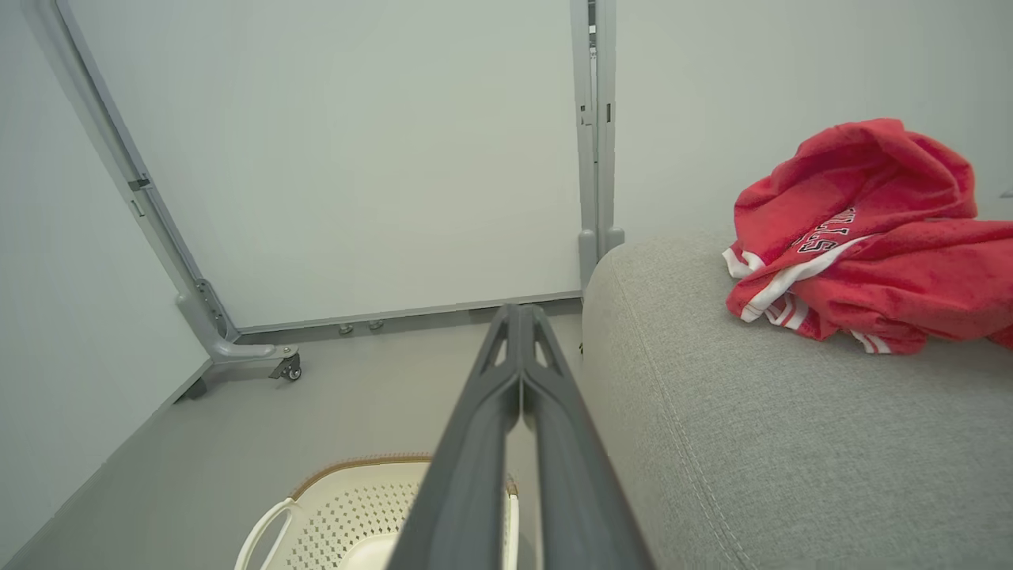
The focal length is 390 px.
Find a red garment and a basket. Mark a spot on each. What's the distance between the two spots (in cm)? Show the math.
Red garment: at (863, 256), depth ~ 27.6 cm
Basket: at (346, 507), depth ~ 52.9 cm
Difference in the image plane ~ 58.5 cm
Depth difference = 52.9 - 27.6 = 25.3 cm
Total distance = sqrt(difference in the image plane**2 + depth difference**2) = sqrt(58.5**2 + 25.3**2) = 63.7 cm
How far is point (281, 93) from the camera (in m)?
0.770
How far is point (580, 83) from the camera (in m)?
0.762
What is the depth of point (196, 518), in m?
0.644
